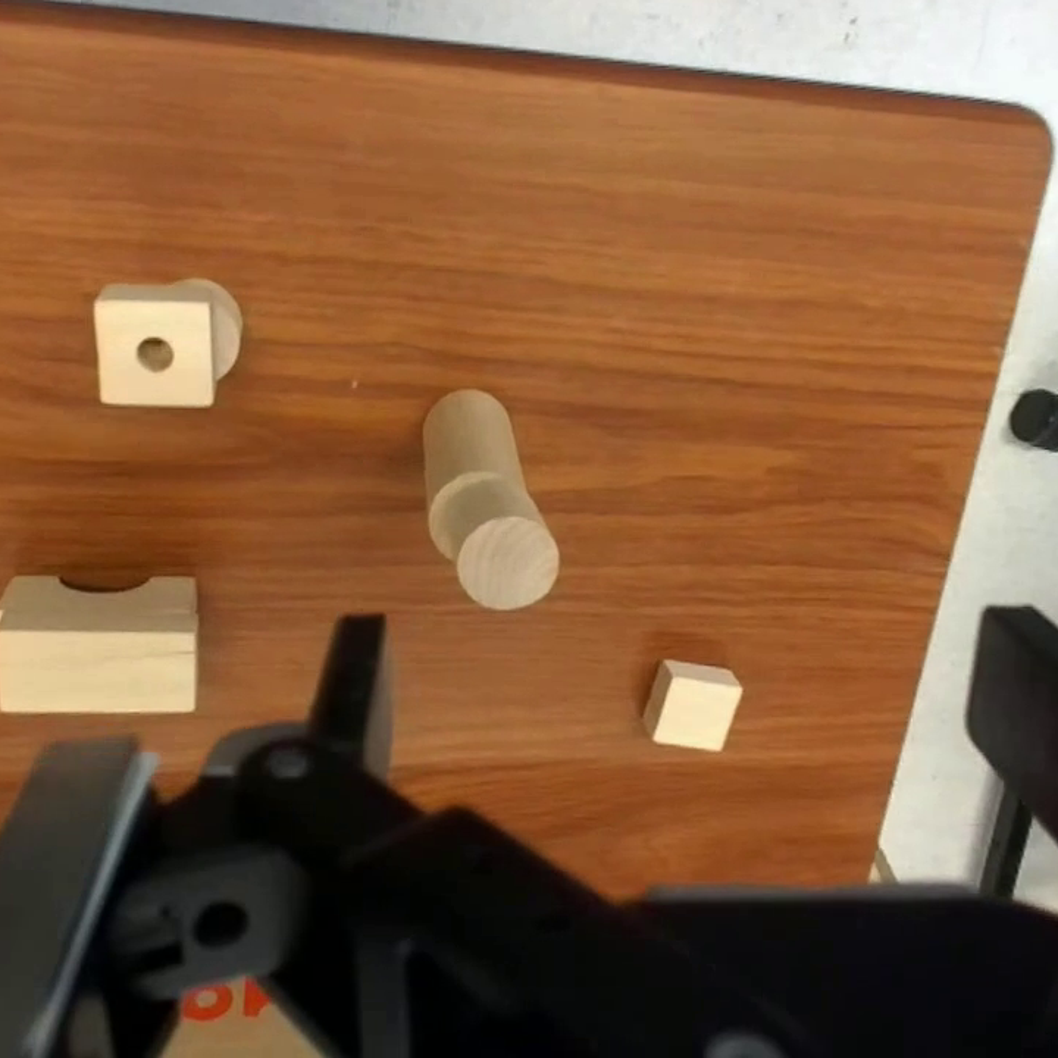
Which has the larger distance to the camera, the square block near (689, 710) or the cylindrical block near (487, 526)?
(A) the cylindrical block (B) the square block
B
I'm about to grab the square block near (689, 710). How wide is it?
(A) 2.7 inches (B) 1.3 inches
B
